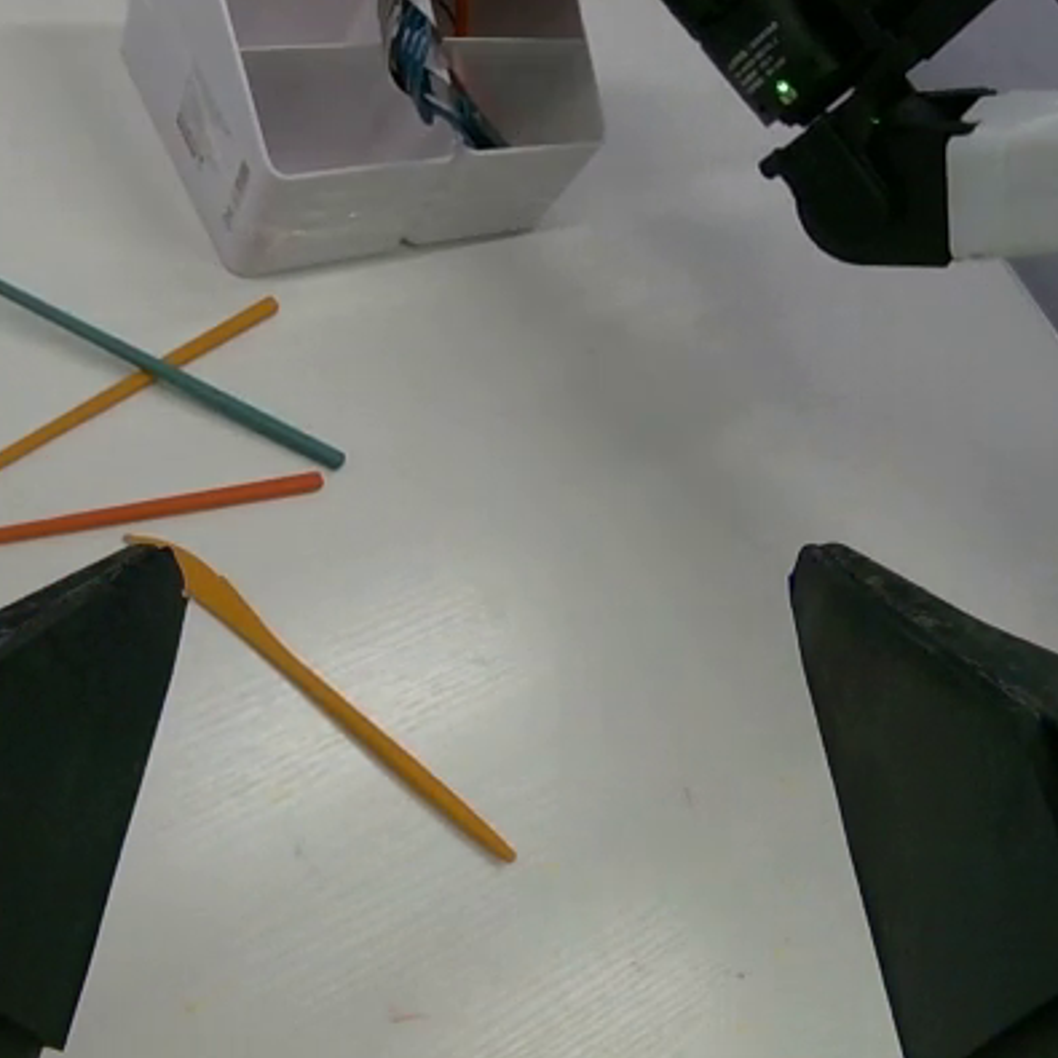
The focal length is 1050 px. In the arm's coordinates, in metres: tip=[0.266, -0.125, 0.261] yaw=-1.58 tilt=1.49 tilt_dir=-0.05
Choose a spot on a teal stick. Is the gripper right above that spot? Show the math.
Teal stick: pixel (215, 400)
Where the gripper would land: (170, 889)
Gap right in the image ≈ -0.017 m, after correcting for the viewing angle (in raw pixels, the point is right of the landing spot)
Gap up in the image ≈ 0.183 m
Image right, in the arm's axes = (cos(yaw), sin(yaw)) = (cos(-1.58), sin(-1.58)) = (-0.009, -1.000)
Image up, in the arm's axes = (-sin(yaw), cos(yaw)) = (1.000, -0.009)
Move = gap right * image right + gap up * image up = -0.017 * (-0.009, -1.000) + 0.183 * (1.000, -0.009) = (0.183, 0.015) m
Target = tip + move = (0.266, -0.125) + (0.183, 0.015) = (0.449, -0.110) m
Distance to move = sqrt(0.183^2 + 0.015^2) = 0.184 m
Lined up (within 0.02 m)? 0.184 >= 0.02, so no
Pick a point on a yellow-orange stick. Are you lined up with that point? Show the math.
Yellow-orange stick: pixel (204, 582)
Where the gripper would land: (170, 889)
Gap right in the image ≈ -0.007 m, after correcting for the viewing angle (in raw pixels, the point is right of the landing spot)
Gap up in the image ≈ 0.108 m
Image right, in the arm's axes = (cos(yaw), sin(yaw)) = (cos(-1.58), sin(-1.58)) = (-0.009, -1.000)
Image up, in the arm's axes = (-sin(yaw), cos(yaw)) = (1.000, -0.009)
Move = gap right * image right + gap up * image up = -0.007 * (-0.009, -1.000) + 0.108 * (1.000, -0.009) = (0.108, 0.006) m
Target = tip + move = (0.266, -0.125) + (0.108, 0.006) = (0.374, -0.119) m
Distance to move = sqrt(0.108^2 + 0.006^2) = 0.108 m
Lined up (within 0.02 m)? 0.108 >= 0.02, so no
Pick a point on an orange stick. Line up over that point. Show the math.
Orange stick: pixel (293, 486)
Where the gripper would land: (170, 889)
Gap right in the image ≈ 0.020 m
Gap up in the image ≈ 0.155 m
Image right, in the arm's axes = (cos(yaw), sin(yaw)) = (cos(-1.58), sin(-1.58)) = (-0.009, -1.000)
Image up, in the arm's axes = (-sin(yaw), cos(yaw)) = (1.000, -0.009)
Move = gap right * image right + gap up * image up = 0.020 * (-0.009, -1.000) + 0.155 * (1.000, -0.009) = (0.155, -0.021) m
Target = tip + move = (0.266, -0.125) + (0.155, -0.021) = (0.421, -0.146) m
Distance to move = sqrt(0.155^2 + (-0.021)^2) = 0.156 m
Lined up before the move (within 0.02 m)? 0.156 >= 0.02, so no
